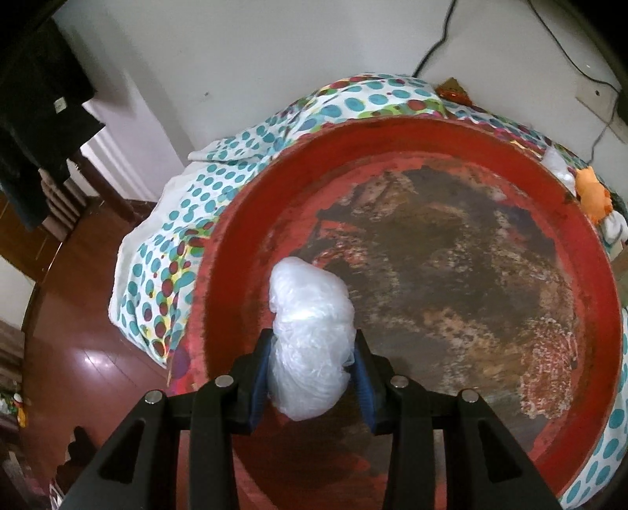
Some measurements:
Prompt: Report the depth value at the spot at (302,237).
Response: 0.171 m

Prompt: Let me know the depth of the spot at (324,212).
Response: 0.180 m

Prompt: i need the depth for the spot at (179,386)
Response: 0.132 m

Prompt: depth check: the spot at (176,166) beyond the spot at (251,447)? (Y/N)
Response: Y

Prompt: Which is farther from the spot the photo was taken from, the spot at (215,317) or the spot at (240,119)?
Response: The spot at (240,119)

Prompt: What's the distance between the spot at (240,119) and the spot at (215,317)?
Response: 0.538 m

